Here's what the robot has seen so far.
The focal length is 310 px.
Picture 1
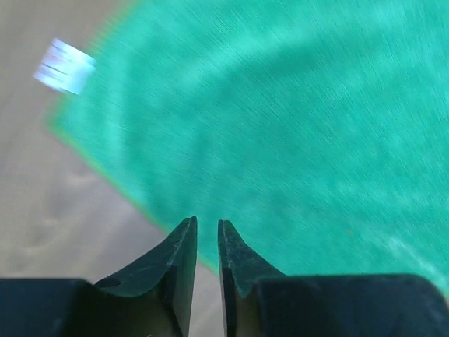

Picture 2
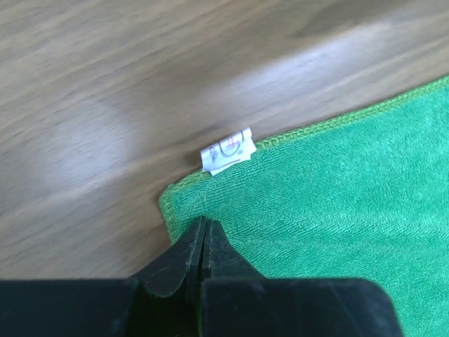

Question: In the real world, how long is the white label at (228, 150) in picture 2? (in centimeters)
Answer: 2.7

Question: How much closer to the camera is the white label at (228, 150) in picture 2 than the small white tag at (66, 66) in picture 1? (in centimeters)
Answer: 3.6

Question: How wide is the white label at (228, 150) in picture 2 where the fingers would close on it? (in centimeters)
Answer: 1.3

